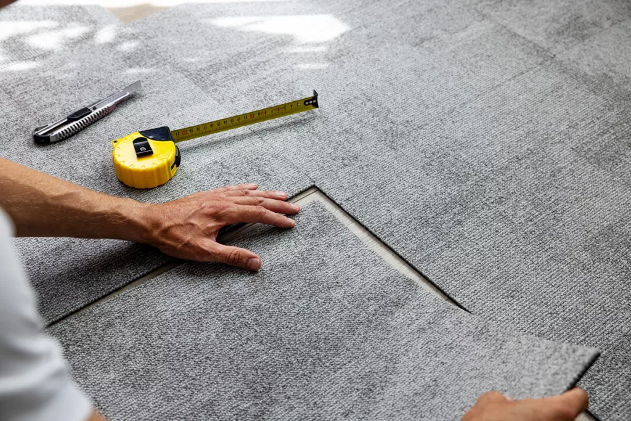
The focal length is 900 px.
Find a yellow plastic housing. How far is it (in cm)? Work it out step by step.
Position in the image: (143, 164)
Endpoints: (111, 157), (177, 167)
Span in pixels = √((177 − 111)² + (167 − 157)²) = 67 px
True span ≈ 7.2 cm
Distance = focal length × true span / span in pixels = 900 × 7.2 / 67 = 96.7 cm
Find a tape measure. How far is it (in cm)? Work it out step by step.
Position in the image: (164, 153)
Endpoints: (115, 168), (316, 95)
Span in pixels = √((316 − 115)² + (168 − 95)²) = 214 px
True span ≈ 23.8 cm
Distance = focal length × true span / span in pixels = 900 × 23.8 / 214 = 100.1 cm
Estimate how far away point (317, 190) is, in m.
1.013
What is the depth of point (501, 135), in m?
1.084
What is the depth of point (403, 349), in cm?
86.6
